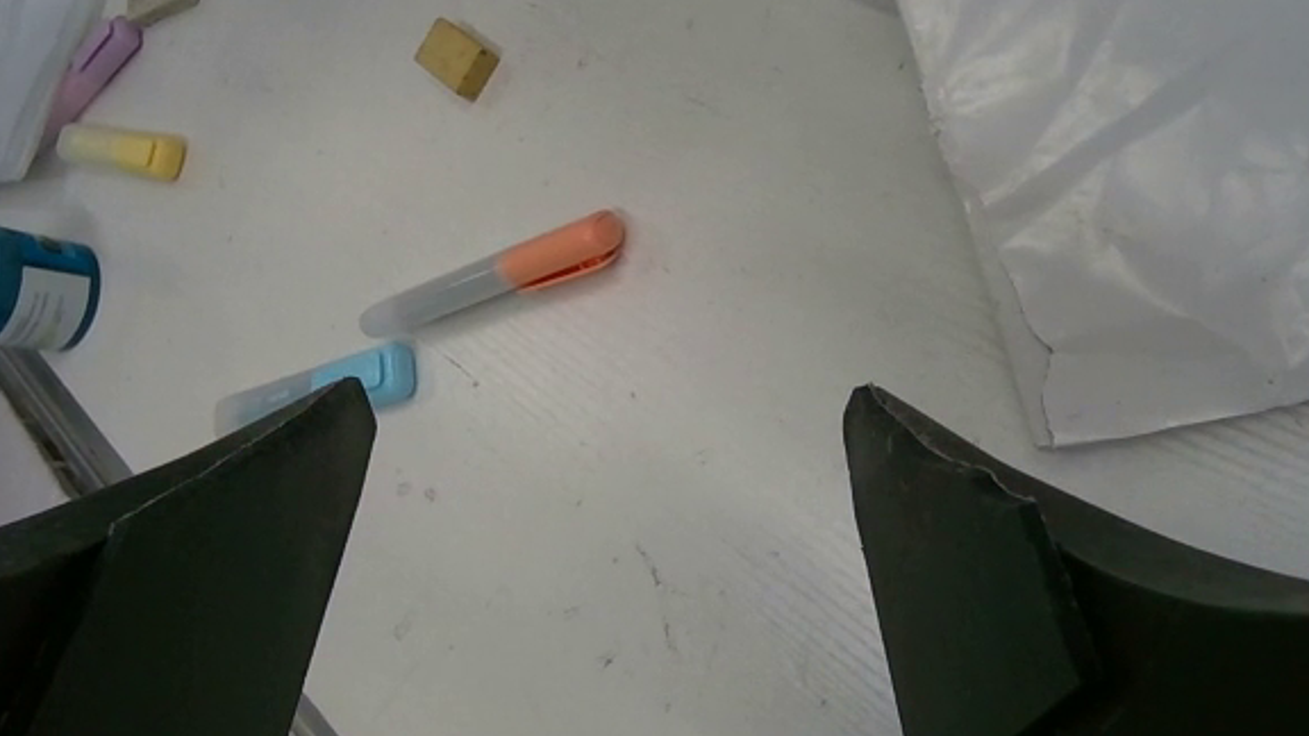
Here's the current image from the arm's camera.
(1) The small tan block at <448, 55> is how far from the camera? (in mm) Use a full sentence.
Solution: Seen from the camera, the small tan block at <448, 55> lies at a depth of 367 mm.
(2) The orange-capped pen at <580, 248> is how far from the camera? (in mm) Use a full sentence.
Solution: Seen from the camera, the orange-capped pen at <580, 248> lies at a depth of 309 mm.
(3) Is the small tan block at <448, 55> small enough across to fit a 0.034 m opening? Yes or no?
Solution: Yes.
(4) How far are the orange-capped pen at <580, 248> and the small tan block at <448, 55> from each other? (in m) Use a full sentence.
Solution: The distance separating the orange-capped pen at <580, 248> and the small tan block at <448, 55> is roughly 0.117 m.
